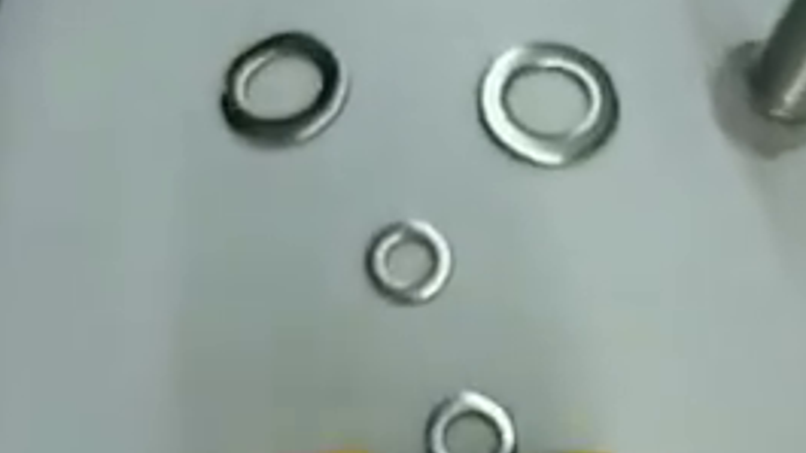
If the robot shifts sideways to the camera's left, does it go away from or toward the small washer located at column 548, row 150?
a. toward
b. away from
b
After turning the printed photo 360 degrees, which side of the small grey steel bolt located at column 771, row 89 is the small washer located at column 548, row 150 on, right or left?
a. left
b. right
a
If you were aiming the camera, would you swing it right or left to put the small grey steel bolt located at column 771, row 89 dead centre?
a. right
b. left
a
